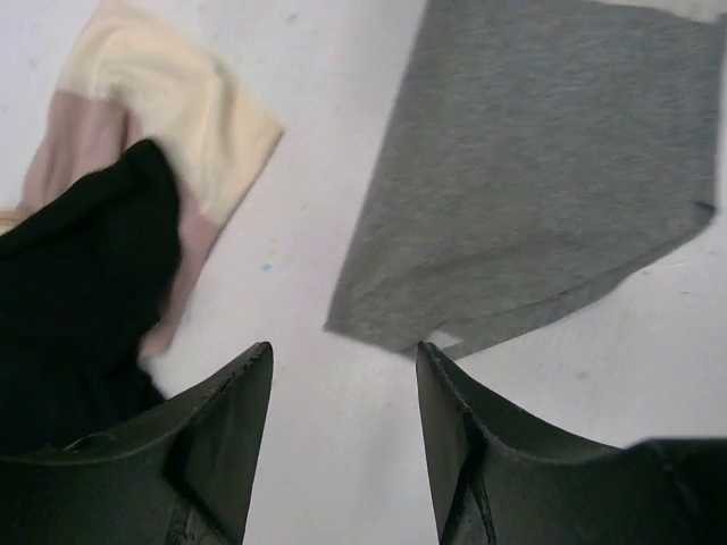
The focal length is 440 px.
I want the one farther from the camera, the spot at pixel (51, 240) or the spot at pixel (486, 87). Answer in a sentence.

The more distant is the spot at pixel (51, 240).

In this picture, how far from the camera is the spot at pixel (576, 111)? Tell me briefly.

About 23.6cm.

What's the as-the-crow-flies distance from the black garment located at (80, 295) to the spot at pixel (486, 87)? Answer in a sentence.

They're about 30.0cm apart.

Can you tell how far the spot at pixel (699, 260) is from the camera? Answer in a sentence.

The camera is 22.8cm from the spot at pixel (699, 260).

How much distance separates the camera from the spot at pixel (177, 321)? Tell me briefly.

Approximately 31.3cm.

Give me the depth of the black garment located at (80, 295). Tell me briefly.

30.6cm or so.

